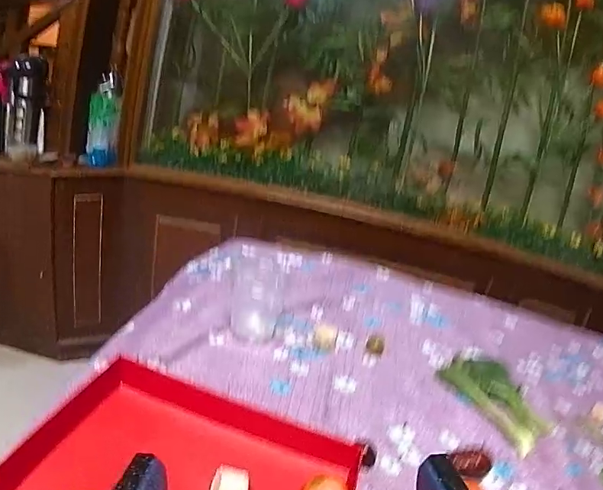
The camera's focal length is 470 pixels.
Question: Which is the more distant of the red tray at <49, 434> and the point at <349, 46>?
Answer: the point at <349, 46>

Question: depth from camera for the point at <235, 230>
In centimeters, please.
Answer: roughly 151.9cm

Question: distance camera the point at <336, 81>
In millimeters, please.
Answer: roughly 1425mm

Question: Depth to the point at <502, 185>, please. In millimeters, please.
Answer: roughly 1497mm

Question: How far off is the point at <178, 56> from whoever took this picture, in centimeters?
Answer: roughly 146.7cm

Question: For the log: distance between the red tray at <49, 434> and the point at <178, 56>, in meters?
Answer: roughly 1.429m

